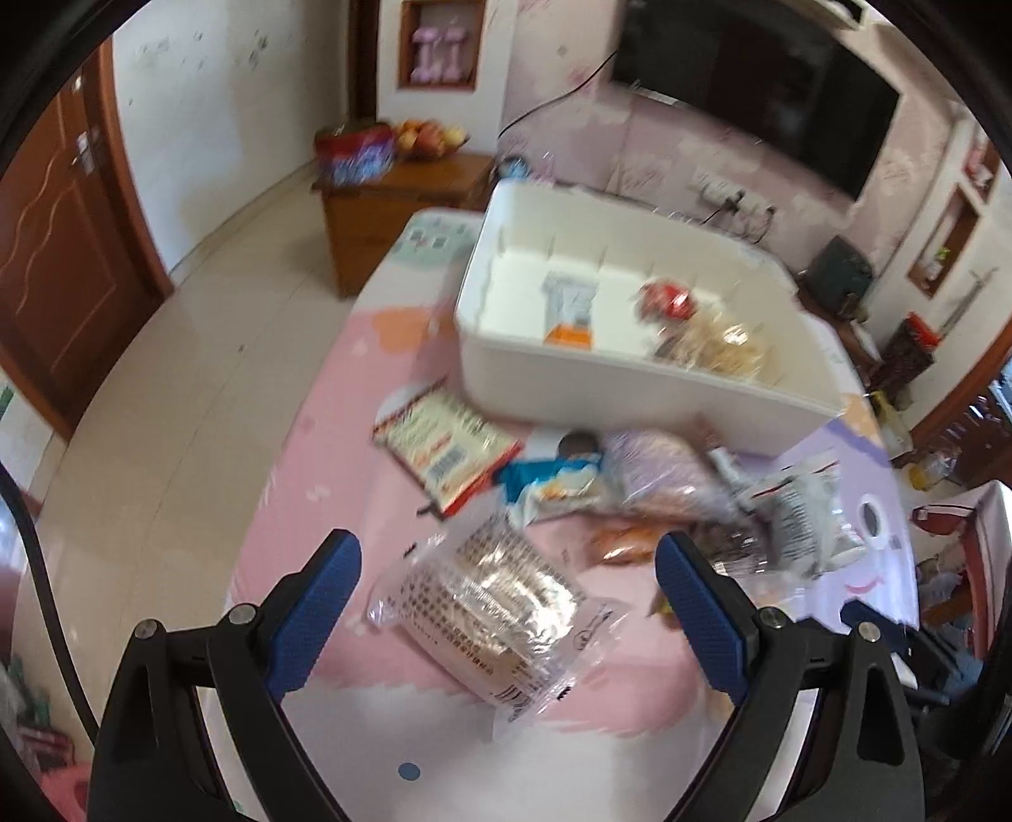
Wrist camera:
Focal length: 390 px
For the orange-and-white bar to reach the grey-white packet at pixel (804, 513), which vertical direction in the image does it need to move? down
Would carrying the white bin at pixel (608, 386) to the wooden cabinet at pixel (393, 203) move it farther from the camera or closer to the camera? farther
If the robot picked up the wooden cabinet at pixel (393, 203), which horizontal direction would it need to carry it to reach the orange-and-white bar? right
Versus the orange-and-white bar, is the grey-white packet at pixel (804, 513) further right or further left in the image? right
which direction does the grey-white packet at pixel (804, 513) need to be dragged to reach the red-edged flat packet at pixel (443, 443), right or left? left
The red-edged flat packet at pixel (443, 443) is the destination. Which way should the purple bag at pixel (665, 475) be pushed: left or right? left
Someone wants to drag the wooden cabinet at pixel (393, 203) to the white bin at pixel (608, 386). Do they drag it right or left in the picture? right
